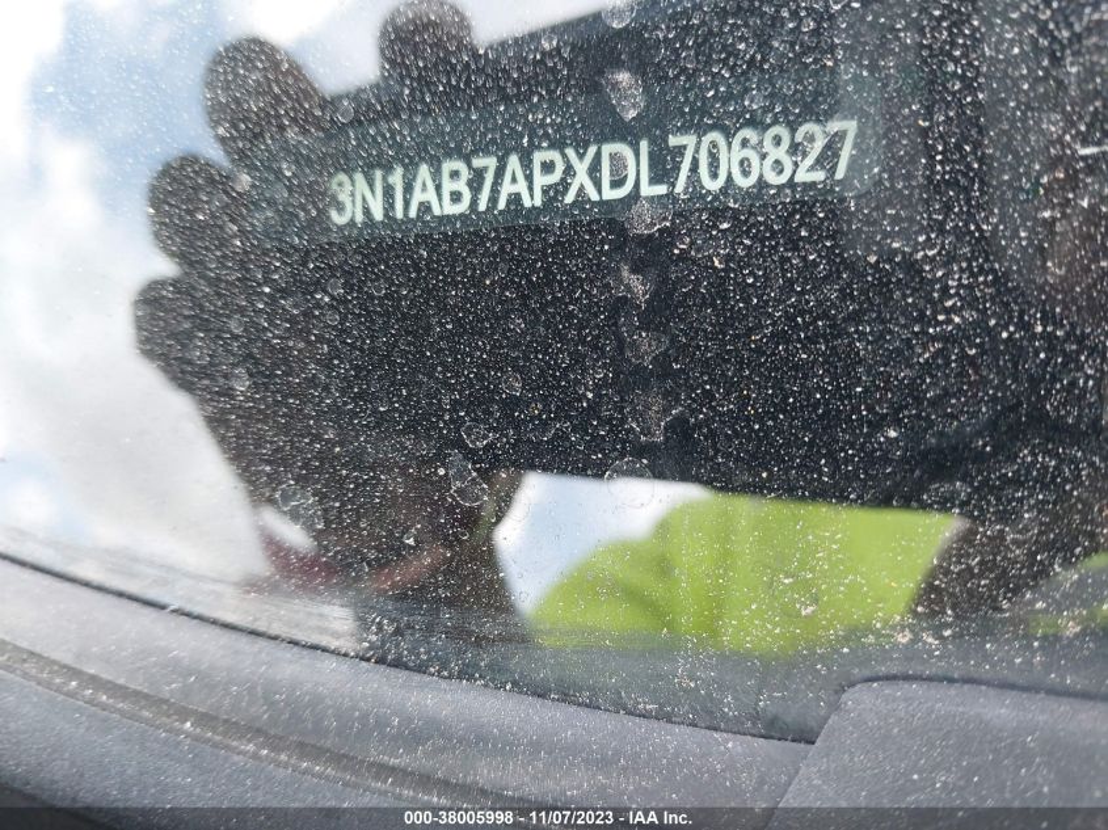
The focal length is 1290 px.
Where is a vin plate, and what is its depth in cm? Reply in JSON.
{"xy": [573, 160], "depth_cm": 18.1}
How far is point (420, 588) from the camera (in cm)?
21.3
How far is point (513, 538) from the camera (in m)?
0.207
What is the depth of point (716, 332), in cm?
18.3
